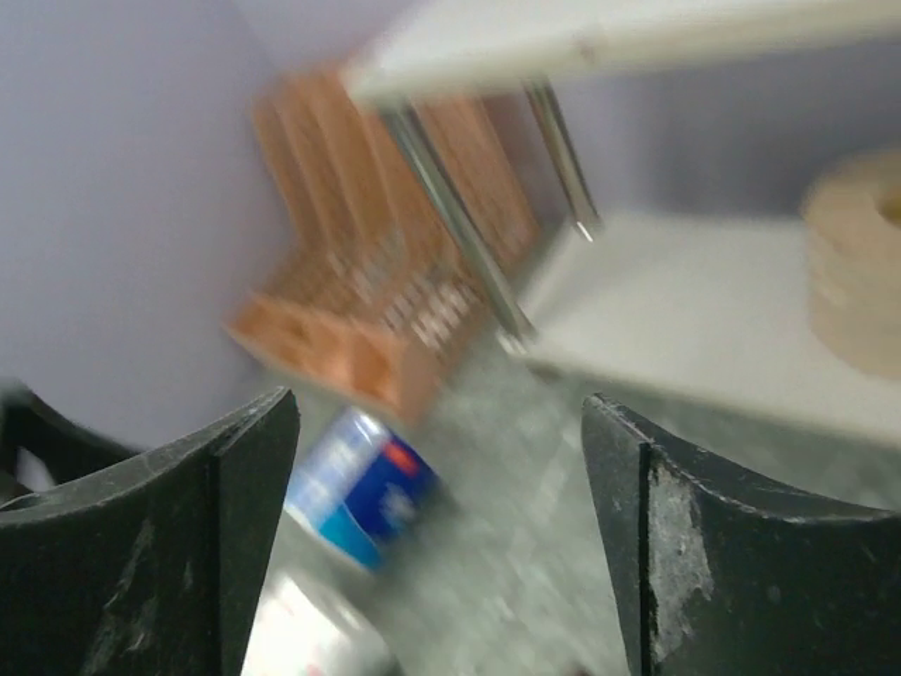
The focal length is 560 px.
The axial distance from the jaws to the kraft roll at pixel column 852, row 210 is 19.4 cm.
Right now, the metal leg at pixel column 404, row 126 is 28.3 cm from the gripper tips.
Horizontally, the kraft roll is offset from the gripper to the right.
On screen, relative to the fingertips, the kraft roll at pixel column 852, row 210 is higher.
